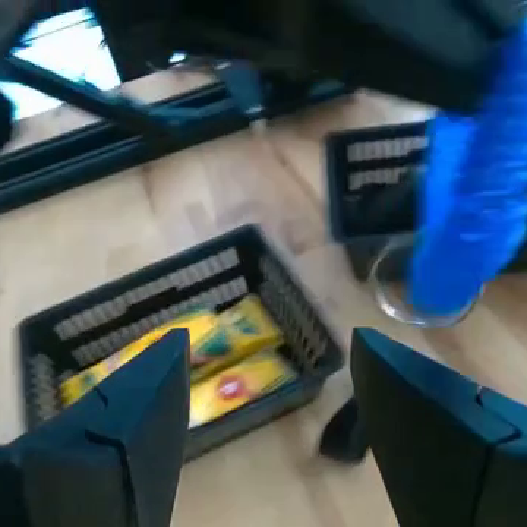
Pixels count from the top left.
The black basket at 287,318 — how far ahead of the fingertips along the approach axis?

It's 0.151 metres.

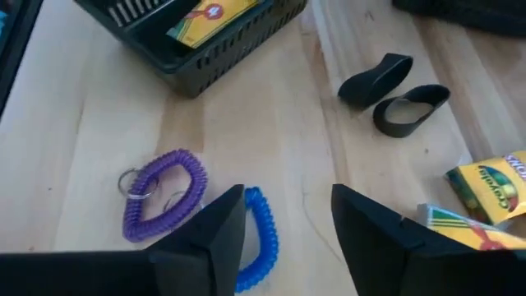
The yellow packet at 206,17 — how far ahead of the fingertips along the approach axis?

It's 0.124 metres.

